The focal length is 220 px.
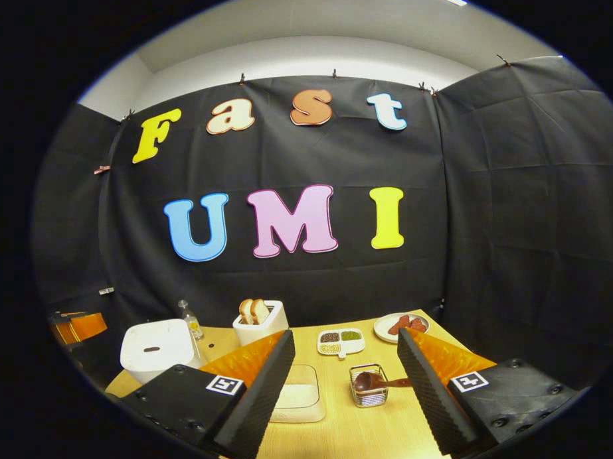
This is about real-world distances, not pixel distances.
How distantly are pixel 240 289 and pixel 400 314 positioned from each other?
2.183ft

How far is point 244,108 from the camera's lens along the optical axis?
824mm

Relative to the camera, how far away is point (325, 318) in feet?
2.855

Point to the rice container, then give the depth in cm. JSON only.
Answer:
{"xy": [298, 394], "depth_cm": 37.4}

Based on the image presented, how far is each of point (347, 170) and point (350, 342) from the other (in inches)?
30.33

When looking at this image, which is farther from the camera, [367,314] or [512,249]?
[367,314]

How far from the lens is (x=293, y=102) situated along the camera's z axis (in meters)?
0.859

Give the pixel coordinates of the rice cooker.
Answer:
[156, 349]

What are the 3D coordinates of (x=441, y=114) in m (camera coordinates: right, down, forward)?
(0.768, -0.818, 0.912)

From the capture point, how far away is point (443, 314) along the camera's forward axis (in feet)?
2.878

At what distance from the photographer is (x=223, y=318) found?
0.840m

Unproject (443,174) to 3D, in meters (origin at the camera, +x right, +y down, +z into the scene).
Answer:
(0.709, -0.345, 0.927)

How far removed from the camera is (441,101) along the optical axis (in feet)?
2.926

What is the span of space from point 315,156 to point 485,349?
131.9cm

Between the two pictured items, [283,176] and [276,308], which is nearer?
[276,308]

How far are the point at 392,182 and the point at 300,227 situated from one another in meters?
0.475

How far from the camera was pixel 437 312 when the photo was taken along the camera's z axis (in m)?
0.906

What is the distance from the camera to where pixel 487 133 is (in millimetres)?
647

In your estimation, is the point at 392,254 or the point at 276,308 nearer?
the point at 276,308

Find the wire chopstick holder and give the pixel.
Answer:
[371,400]
